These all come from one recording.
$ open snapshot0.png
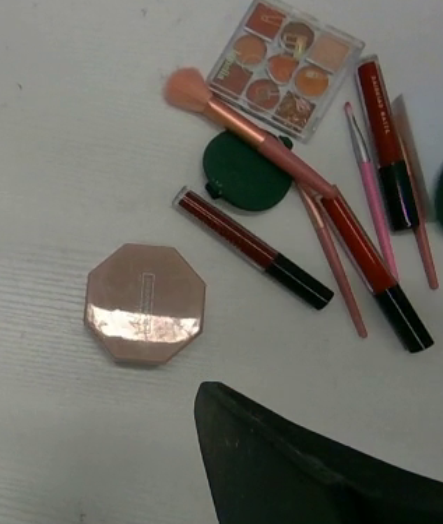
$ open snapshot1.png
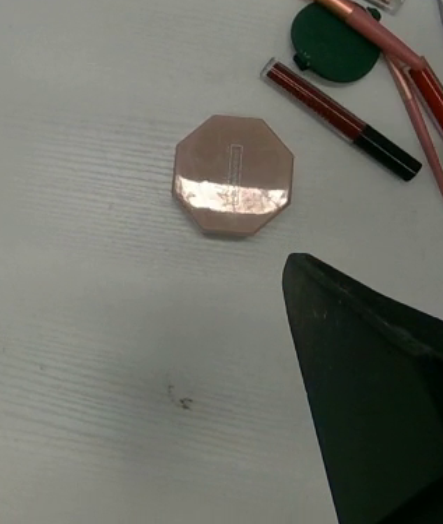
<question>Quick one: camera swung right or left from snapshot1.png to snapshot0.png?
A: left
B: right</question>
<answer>B</answer>
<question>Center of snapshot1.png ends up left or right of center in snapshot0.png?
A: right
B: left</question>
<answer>B</answer>
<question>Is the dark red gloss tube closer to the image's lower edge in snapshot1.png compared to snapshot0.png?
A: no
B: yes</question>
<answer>A</answer>
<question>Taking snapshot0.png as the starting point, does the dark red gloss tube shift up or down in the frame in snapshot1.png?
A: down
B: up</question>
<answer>B</answer>
